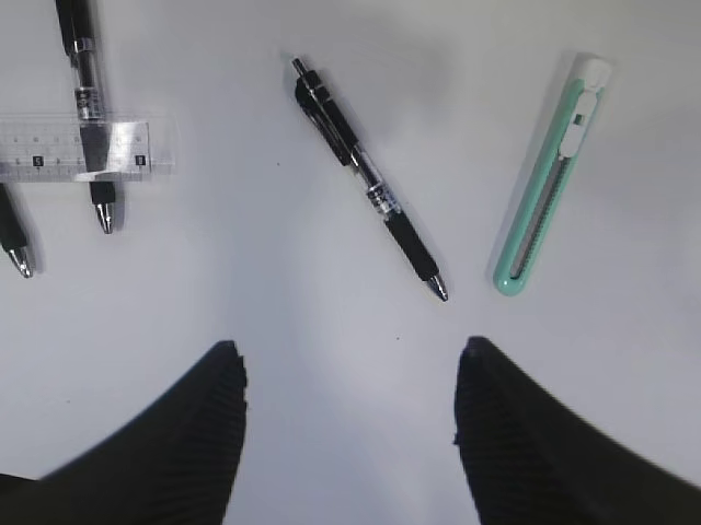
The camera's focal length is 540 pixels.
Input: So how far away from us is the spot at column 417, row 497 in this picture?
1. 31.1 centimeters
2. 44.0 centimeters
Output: 1
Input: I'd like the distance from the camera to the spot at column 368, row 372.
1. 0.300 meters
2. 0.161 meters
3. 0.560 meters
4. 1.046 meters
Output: 1
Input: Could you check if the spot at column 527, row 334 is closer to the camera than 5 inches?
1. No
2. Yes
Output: 1
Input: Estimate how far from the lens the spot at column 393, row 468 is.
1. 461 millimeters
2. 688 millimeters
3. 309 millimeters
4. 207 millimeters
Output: 3
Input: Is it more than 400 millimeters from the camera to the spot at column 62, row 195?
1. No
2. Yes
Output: 1
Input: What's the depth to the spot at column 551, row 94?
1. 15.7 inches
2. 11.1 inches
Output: 2
